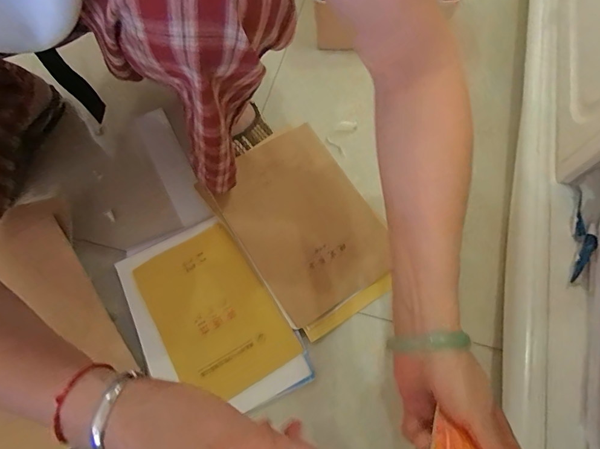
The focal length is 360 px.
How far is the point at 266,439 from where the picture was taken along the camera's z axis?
20.8 cm

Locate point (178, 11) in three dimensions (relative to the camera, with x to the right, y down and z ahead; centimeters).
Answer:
(-6.9, -12.0, 20.6)

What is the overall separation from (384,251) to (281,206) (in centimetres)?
15.9

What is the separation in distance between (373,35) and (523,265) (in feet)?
1.047

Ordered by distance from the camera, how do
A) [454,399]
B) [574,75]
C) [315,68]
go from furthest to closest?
[315,68]
[574,75]
[454,399]

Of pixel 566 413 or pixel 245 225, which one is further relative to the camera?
pixel 245 225

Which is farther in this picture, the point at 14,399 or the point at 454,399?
the point at 454,399

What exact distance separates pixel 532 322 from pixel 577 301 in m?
0.050

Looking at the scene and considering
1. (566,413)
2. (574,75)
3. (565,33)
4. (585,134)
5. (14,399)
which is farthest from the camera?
(565,33)

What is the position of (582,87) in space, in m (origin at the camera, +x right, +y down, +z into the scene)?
(0.327, -0.159, 0.422)

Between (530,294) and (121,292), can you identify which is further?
(121,292)

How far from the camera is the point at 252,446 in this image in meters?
0.202

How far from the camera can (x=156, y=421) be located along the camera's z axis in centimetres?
19.6

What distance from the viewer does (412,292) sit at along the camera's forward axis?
0.292 meters

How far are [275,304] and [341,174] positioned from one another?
0.214 meters

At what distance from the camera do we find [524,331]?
15.54 inches

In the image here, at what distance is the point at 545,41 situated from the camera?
52.9cm

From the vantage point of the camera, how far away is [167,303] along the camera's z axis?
48.7 centimetres

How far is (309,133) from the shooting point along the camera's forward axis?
566 mm

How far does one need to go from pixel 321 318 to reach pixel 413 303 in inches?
7.98

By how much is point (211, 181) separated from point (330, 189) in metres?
0.178

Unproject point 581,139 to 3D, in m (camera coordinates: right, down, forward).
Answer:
(0.311, -0.094, 0.402)

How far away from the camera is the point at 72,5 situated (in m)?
0.225
